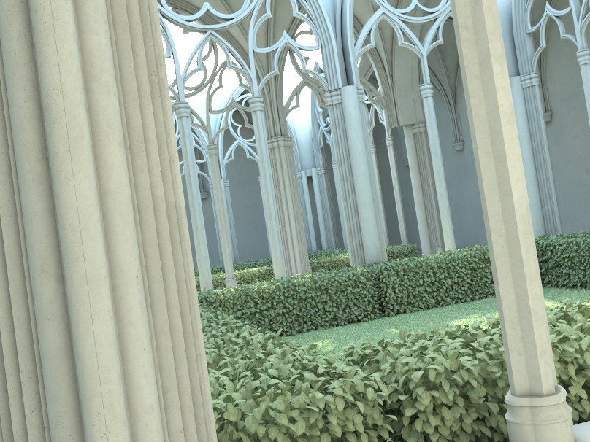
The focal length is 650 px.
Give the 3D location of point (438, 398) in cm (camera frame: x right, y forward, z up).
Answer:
(64, 292, -80)

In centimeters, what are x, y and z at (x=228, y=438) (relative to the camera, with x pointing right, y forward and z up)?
(-27, 265, -89)

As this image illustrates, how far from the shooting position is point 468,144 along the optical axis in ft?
73.3

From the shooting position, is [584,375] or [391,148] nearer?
[584,375]

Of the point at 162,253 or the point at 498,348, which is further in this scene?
the point at 498,348

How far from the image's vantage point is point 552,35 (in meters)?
17.8

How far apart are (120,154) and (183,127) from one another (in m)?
8.89

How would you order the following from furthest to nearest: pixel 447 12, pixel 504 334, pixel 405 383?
pixel 447 12, pixel 405 383, pixel 504 334

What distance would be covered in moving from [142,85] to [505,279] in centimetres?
160

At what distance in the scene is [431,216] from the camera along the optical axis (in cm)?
1689

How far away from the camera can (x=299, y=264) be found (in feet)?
51.6

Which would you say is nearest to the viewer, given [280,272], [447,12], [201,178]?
[280,272]

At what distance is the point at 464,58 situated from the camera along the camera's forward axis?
2.65m

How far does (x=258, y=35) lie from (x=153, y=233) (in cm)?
1406

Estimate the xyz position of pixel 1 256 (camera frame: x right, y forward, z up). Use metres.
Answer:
(-0.92, 2.03, -0.11)

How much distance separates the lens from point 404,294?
10550mm

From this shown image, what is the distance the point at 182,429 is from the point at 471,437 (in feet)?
4.86

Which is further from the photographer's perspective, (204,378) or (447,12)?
(447,12)

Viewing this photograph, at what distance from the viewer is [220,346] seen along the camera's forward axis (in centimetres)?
426

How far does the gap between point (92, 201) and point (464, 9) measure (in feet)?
5.56

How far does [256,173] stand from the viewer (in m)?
28.9

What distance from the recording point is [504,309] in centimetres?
262

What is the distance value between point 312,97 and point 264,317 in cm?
1561
